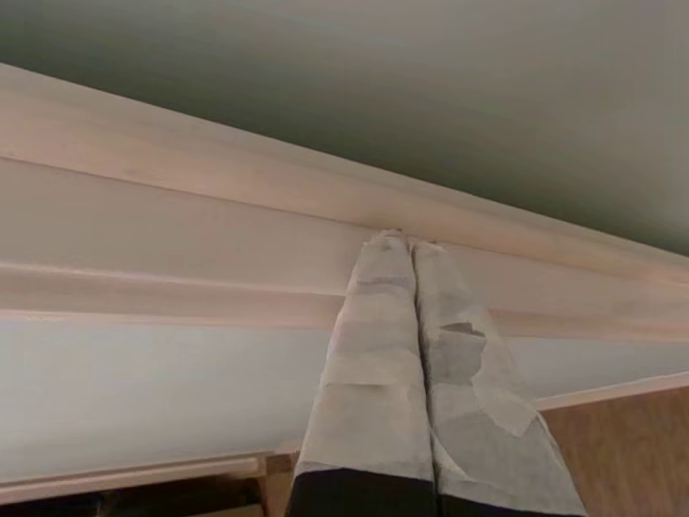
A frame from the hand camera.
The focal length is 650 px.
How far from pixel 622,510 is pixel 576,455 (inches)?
approx 3.2 in
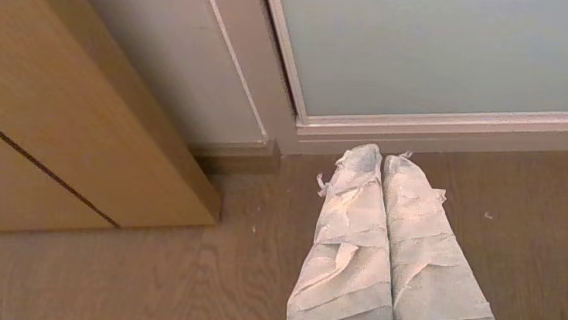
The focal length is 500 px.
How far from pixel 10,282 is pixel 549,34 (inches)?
approx 33.5 in
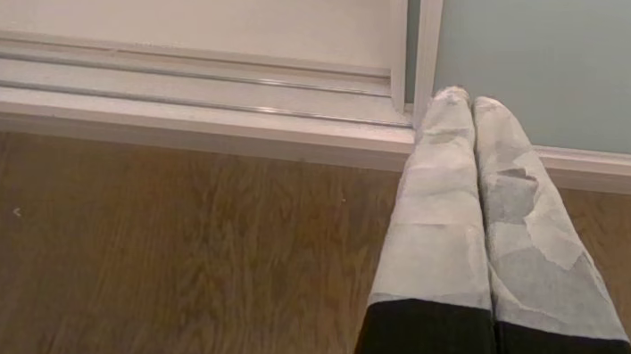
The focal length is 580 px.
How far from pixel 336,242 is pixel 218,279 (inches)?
approx 6.0 in
